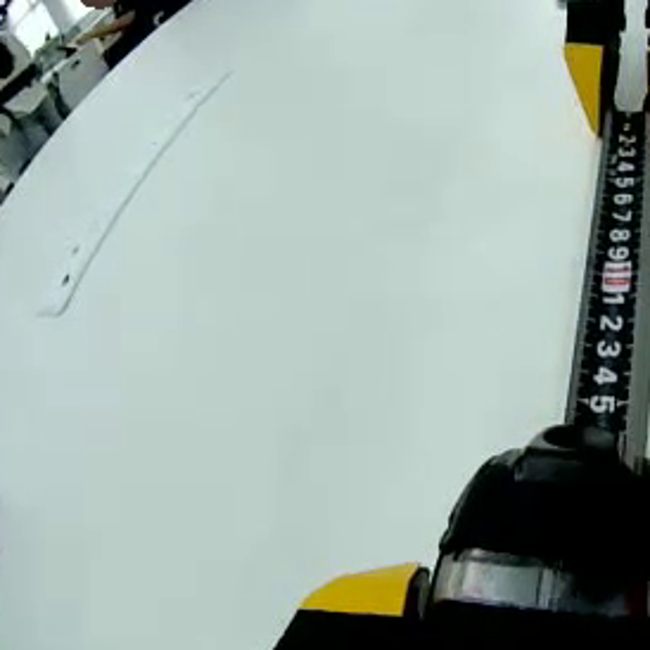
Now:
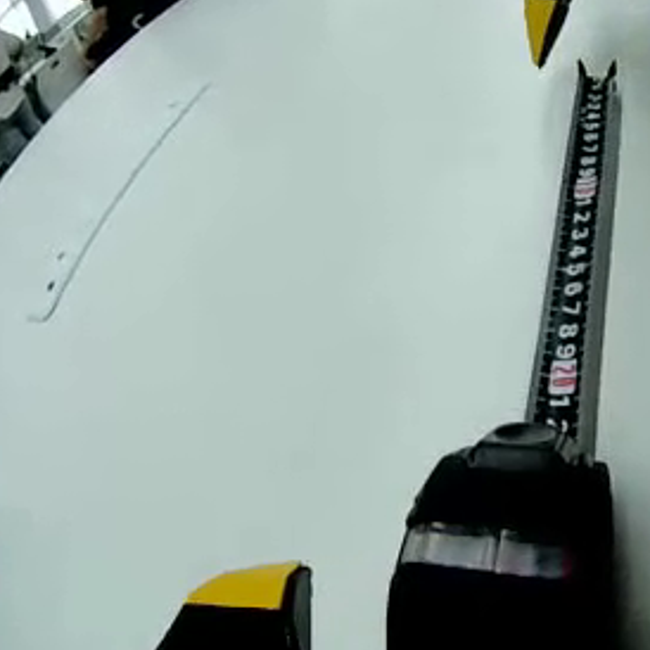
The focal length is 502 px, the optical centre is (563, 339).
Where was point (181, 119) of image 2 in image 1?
[200, 114]
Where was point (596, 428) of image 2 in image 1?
[647, 427]
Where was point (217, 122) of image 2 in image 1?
[236, 115]
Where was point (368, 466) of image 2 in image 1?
[397, 471]
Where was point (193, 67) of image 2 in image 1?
[211, 62]
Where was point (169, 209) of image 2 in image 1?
[187, 204]
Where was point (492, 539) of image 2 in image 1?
[545, 571]
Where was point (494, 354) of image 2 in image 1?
[532, 351]
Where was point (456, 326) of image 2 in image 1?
[491, 321]
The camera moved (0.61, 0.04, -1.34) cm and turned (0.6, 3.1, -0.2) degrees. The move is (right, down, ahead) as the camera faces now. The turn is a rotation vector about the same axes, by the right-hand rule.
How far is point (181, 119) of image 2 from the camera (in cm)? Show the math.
Same point in image 1: (200, 114)
Lens distortion: too large to triangulate
Depth by eye ≈ 35.5 cm
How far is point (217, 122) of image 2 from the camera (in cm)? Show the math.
Same point in image 1: (236, 115)
Lens distortion: too large to triangulate
Depth by eye ≈ 33.6 cm
